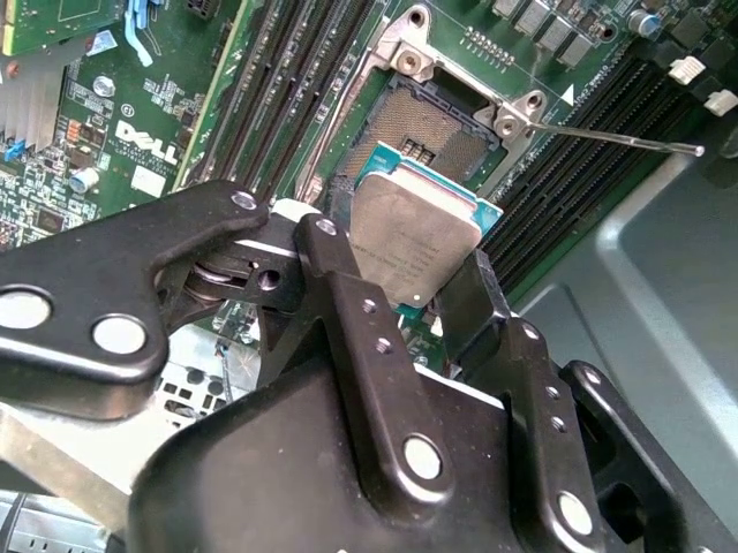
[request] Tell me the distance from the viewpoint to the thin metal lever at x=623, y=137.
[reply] ~0.136 meters
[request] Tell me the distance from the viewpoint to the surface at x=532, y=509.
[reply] ~0.067 meters
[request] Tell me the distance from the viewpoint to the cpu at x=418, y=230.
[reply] ~0.144 meters
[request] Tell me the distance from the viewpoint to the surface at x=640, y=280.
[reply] ~0.182 meters
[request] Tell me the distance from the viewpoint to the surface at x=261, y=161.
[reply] ~0.192 meters
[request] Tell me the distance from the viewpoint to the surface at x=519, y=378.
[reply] ~0.098 meters
